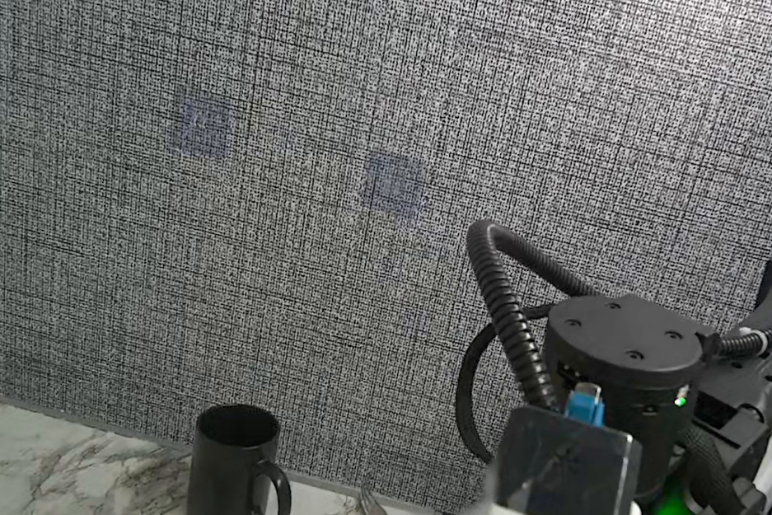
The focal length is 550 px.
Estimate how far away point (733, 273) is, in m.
0.623
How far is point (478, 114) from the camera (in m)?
0.606
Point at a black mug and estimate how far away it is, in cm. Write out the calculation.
Location: (236, 432)
Edges: (190, 470), (282, 470)
Size in pixels = 282 − 190 = 92 px
True size ≈ 8.5 cm
Depth = focal length × true size ÷ size in pixels = 550 × 8.5 ÷ 92 = 50.8 cm
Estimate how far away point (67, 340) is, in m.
0.706
